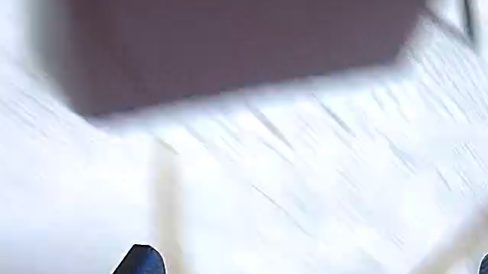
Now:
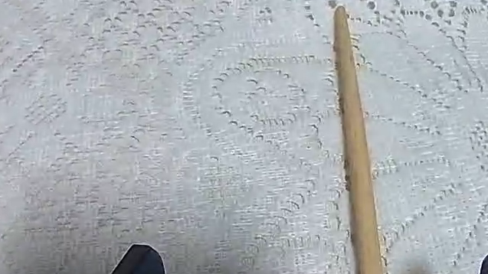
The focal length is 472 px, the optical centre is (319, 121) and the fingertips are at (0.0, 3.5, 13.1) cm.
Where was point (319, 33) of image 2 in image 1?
[137, 174]
